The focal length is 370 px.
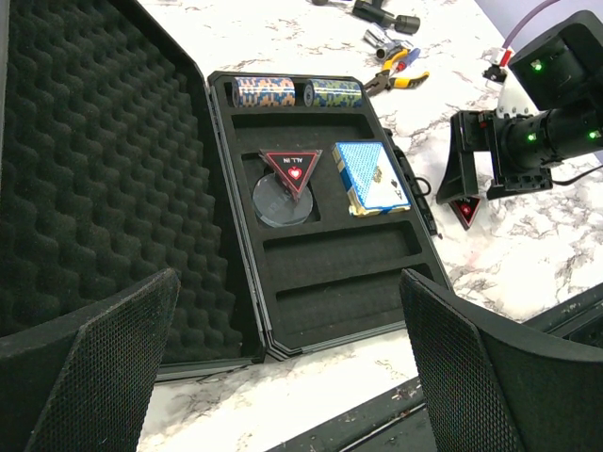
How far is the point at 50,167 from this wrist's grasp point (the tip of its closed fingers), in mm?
158

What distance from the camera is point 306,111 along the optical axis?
17.50 inches

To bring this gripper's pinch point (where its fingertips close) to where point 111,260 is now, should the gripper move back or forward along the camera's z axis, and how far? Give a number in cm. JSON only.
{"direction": "forward", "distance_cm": 7.6}

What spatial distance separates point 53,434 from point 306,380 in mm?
306

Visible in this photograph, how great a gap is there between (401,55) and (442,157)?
0.205 m

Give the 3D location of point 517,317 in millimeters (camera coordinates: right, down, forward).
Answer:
(274, 112, 471)

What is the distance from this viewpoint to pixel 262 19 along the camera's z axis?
58.6cm

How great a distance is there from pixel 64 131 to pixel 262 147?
22.8 centimetres

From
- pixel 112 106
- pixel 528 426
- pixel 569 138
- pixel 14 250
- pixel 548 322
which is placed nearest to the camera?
pixel 528 426

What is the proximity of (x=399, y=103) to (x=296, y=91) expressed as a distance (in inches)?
8.21

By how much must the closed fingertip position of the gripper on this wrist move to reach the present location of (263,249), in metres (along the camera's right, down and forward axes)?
(-0.033, -0.001, 0.203)

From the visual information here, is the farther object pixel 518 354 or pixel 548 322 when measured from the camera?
pixel 548 322

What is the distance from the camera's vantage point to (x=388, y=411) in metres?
0.373

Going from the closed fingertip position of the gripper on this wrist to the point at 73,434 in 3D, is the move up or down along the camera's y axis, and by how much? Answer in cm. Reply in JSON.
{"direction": "down", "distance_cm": 2.7}

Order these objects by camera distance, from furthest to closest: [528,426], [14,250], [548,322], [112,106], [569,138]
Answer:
[548,322] > [569,138] > [112,106] > [14,250] > [528,426]

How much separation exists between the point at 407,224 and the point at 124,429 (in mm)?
361

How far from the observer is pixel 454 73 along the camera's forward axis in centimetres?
68.2

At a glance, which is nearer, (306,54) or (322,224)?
(322,224)

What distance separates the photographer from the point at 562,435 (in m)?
0.061

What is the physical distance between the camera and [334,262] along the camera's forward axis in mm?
385

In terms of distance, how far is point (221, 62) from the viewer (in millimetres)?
516

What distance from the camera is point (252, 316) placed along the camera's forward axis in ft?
1.031

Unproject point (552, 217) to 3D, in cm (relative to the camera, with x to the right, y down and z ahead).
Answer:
(39.4, -2.2, 58.1)

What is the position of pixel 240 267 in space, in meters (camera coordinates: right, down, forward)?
(-0.057, 0.033, 0.331)

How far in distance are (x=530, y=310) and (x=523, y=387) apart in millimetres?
495

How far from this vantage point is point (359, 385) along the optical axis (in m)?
0.373
